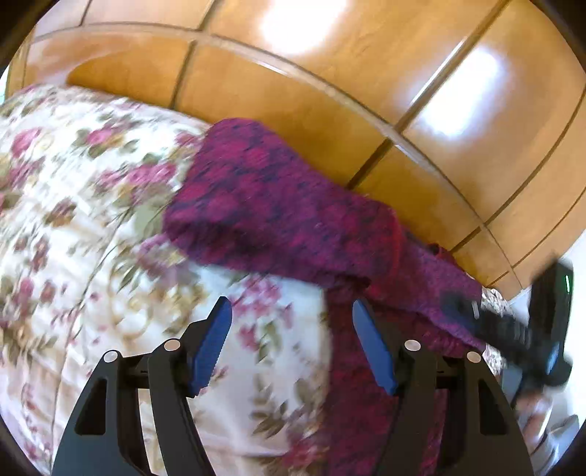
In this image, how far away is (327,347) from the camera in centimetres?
18.7

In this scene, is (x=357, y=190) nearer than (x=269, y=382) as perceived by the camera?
No

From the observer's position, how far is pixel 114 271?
132 mm

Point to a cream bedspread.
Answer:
(73, 227)

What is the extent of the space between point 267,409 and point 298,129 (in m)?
0.407

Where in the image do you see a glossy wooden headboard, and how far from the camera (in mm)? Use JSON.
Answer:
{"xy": [293, 110], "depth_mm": 345}

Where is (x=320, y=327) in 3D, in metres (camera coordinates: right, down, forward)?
(0.025, 0.077, 0.197)

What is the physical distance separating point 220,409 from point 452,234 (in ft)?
2.085

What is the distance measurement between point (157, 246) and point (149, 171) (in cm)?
9.7

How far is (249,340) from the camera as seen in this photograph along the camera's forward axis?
16.0 cm

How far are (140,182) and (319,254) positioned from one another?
7.71 inches

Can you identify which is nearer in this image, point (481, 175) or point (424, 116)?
point (424, 116)

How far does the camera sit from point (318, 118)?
352mm

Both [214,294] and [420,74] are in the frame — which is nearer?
[214,294]

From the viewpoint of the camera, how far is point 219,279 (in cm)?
18.0

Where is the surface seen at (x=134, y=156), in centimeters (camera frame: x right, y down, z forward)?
(-18.3, -10.1, 19.8)

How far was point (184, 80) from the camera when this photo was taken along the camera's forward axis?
0.299m

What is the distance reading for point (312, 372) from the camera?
0.541 ft

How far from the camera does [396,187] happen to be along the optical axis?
434 mm
